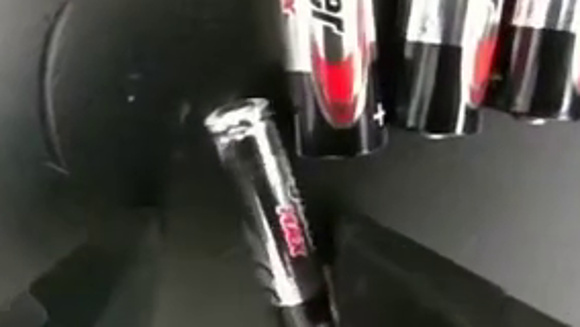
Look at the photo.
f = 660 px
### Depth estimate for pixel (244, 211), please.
100 mm

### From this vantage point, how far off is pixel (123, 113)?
93 mm

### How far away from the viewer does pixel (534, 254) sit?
111 mm

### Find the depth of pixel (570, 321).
116 mm

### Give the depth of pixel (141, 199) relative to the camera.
99 mm

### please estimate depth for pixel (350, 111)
92 mm

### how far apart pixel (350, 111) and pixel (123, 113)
32 mm

